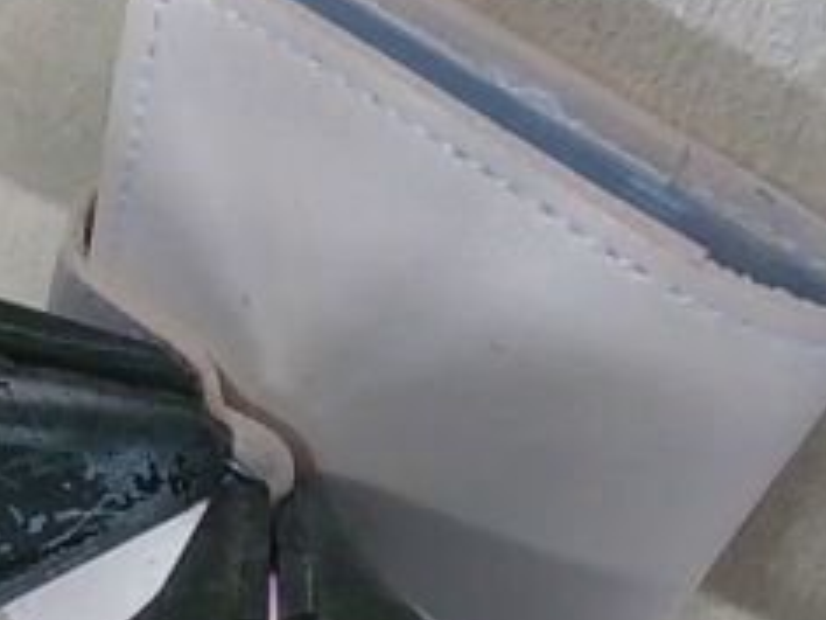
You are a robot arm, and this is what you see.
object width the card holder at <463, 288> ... 5 centimeters
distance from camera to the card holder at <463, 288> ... 12 centimeters
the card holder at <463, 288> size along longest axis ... 7 centimeters
